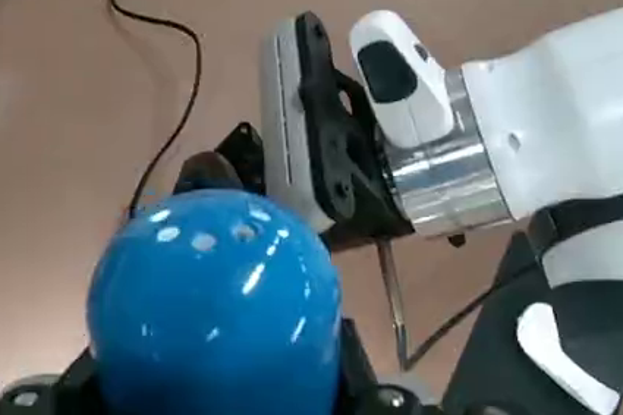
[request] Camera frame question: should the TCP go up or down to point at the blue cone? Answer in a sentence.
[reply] To point right at the blue cone, the image-frame shift for the gripper is up.
